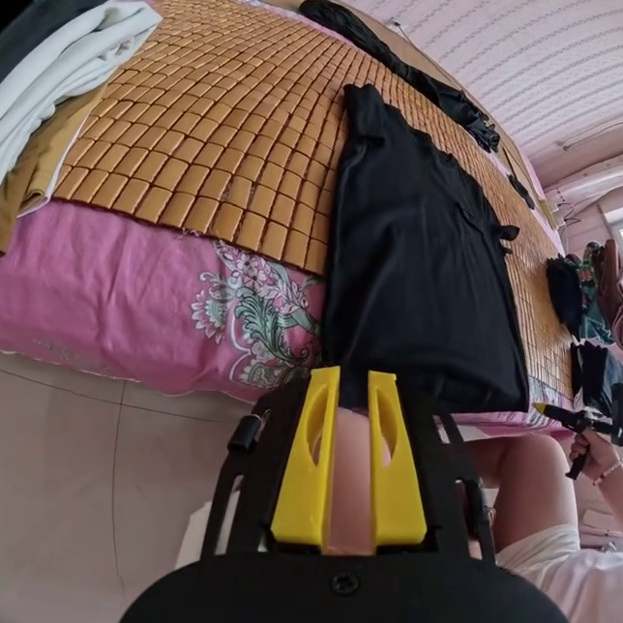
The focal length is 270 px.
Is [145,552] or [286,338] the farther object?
[145,552]

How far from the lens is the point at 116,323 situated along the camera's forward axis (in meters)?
0.221

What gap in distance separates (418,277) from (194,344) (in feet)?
0.984

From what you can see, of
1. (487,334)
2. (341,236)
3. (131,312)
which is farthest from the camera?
(487,334)

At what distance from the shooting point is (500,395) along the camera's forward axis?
1.395 feet

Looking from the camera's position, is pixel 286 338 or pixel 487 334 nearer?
pixel 286 338

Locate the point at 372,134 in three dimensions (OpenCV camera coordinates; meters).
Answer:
(0.092, -0.312, 0.422)

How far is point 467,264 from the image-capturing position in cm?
47.3

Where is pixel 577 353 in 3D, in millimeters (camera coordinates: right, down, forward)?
(1108, 116, 779)

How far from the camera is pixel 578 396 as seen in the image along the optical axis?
0.687 m

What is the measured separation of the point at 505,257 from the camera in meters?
0.632

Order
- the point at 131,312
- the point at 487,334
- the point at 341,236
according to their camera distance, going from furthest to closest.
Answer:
the point at 487,334 > the point at 341,236 > the point at 131,312

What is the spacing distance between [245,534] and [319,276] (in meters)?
0.278

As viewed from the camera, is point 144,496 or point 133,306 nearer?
point 133,306

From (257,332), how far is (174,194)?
0.173 metres

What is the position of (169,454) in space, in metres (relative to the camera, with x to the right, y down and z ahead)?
(-0.401, 0.359, 0.623)

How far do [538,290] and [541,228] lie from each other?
25.88 inches

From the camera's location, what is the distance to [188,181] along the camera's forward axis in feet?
0.902

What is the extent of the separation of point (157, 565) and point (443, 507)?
906 millimetres

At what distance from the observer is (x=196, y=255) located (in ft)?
0.843

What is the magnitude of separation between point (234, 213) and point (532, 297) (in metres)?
0.845

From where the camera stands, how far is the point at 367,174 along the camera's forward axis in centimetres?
39.5

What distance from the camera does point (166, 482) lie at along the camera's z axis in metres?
0.591
